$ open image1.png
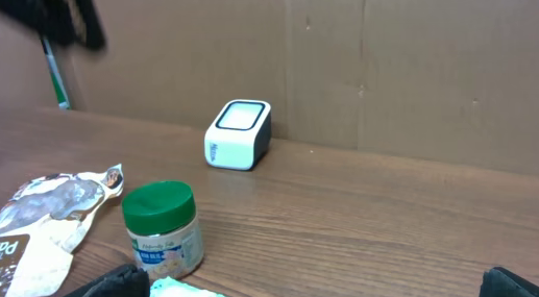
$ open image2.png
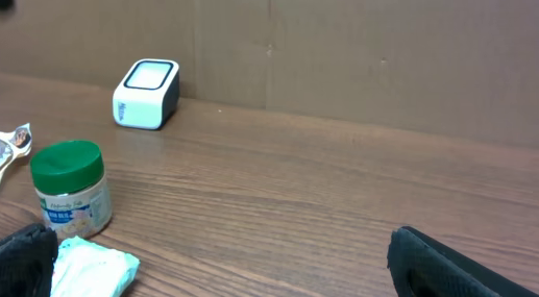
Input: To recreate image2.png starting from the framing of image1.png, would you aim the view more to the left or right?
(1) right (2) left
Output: (1)
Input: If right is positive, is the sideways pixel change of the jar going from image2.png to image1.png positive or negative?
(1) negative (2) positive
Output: (2)
